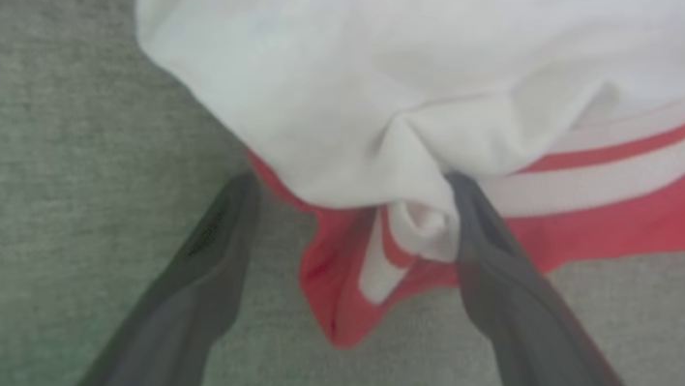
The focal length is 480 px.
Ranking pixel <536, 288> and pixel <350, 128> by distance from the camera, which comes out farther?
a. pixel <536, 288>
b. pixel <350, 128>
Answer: b
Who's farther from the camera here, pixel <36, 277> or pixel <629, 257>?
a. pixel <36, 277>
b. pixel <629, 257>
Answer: b
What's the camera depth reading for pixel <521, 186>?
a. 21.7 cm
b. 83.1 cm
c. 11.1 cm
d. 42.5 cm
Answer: c
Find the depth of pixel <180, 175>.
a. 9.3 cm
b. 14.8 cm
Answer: a
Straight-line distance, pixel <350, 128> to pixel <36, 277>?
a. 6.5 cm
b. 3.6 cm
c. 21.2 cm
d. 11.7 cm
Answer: a
